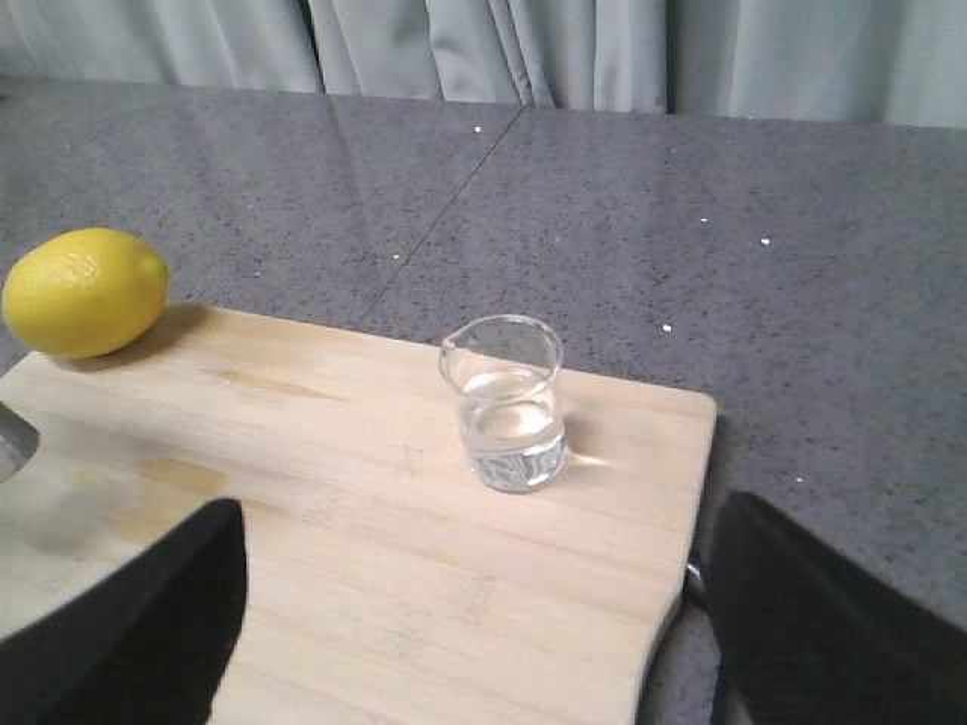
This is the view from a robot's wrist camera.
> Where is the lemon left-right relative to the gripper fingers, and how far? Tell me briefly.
In the left-right direction, the lemon is displaced from the claw by 19.9 cm left.
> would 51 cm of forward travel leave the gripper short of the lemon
no
